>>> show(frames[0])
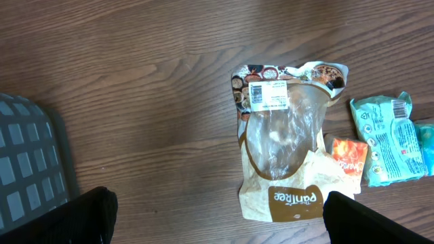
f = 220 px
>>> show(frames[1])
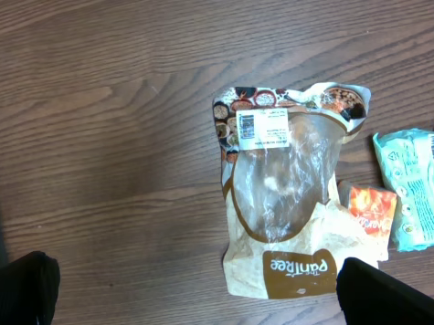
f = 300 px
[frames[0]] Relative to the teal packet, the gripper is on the left.
